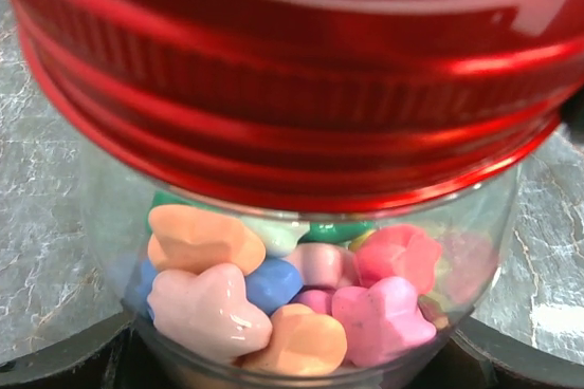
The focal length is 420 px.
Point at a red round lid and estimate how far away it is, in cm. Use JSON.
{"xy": [304, 96], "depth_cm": 3.9}
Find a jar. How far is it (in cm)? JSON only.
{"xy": [298, 181], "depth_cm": 4.6}
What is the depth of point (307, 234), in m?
0.077
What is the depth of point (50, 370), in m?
0.072
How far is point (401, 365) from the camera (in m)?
0.083
